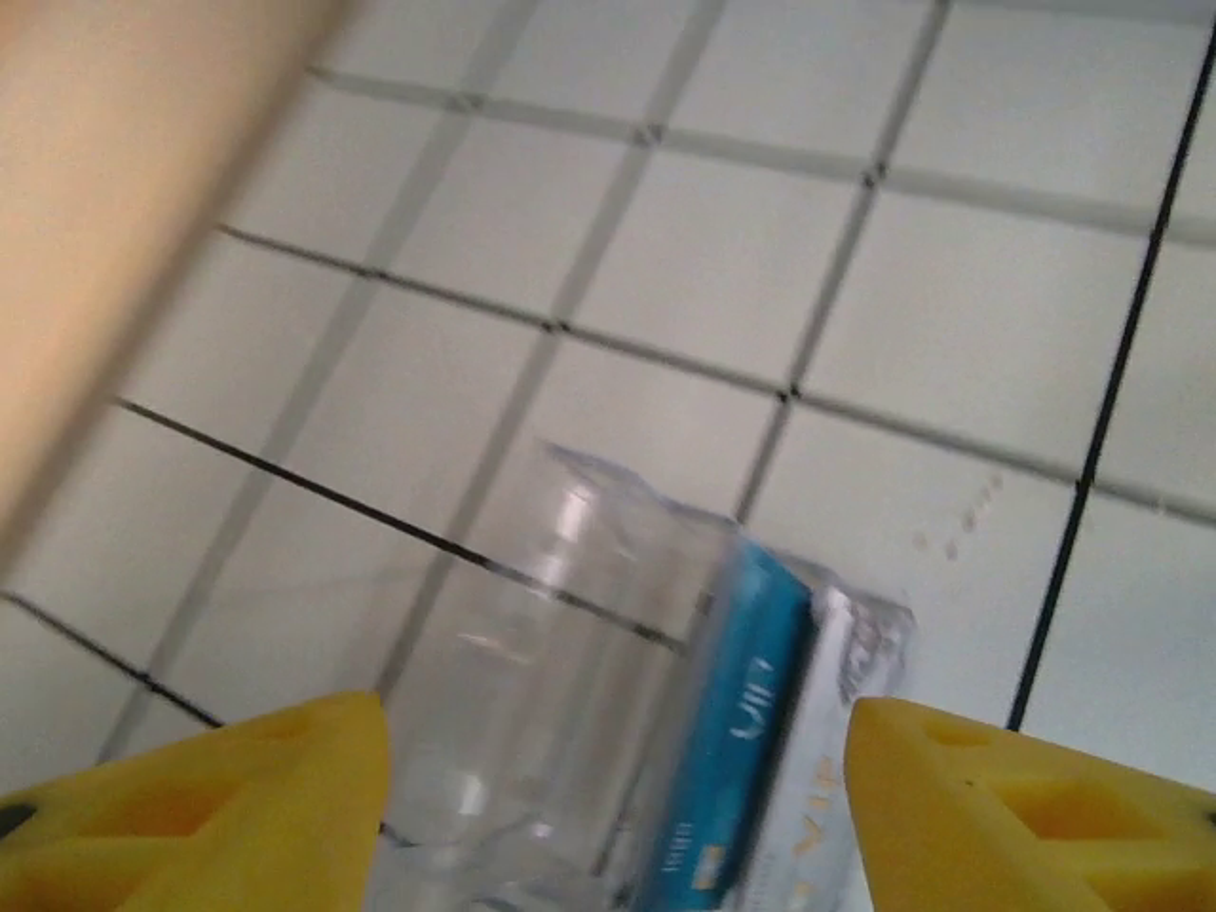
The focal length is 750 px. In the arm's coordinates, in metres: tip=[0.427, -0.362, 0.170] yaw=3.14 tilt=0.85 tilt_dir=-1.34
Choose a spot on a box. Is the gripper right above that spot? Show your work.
Box: at (551, 665)
Going straight down, the gripper lands at: (710, 736)
Error right in the picture ≈ -0.064 m
Error up in the picture ≈ 0.024 m
Picture right, in the arm's axes = (cos(yaw), sin(yaw)) = (cos(3.14), sin(3.14)) = (-1.000, 0.002)
Picture up, in the arm's axes = (-sin(yaw), cos(yaw)) = (-0.002, -1.000)
Move = error right × picture right + error up × picture up = -0.064 × (-1.000, 0.002) + 0.024 × (-0.002, -1.000) = (0.064, -0.024) m
Target = tip + move = (0.427, -0.362) + (0.064, -0.024) = (0.491, -0.386) m
Length of the move = √(0.064² + (-0.024)²) = 0.068 m
Lined up (within 0.02 m)? 0.068 ≥ 0.02, so no
